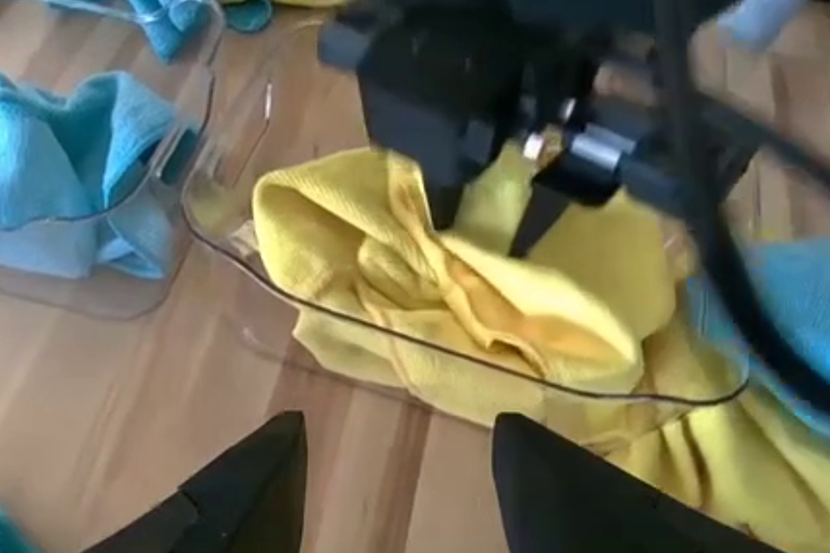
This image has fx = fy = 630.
1. How far must you still advance to be level with the towel @ x=368, y=271? (Unit: centimeters)
21.8 cm forward.
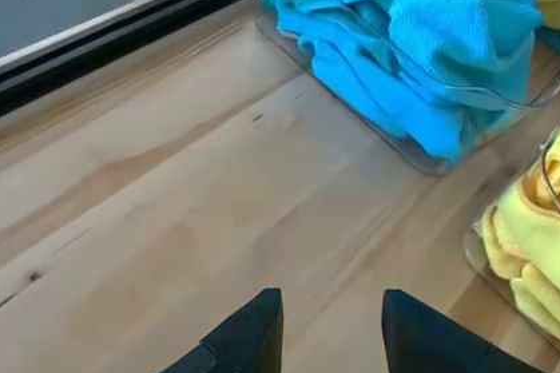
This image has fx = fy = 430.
2. How far must you still advance to be level with the teal basket @ x=429, y=72? (Unit: centimeters)
21.9 cm forward.
